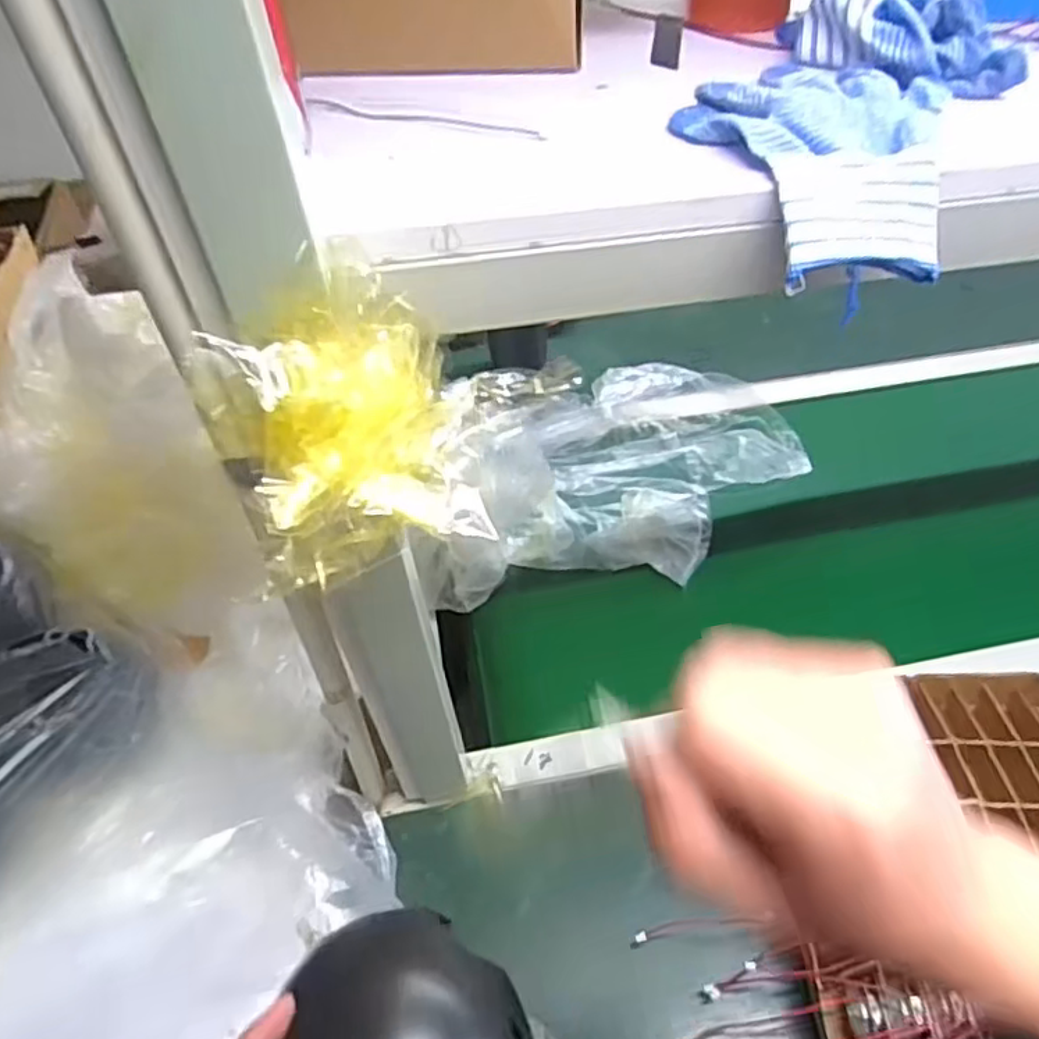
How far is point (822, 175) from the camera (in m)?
0.376
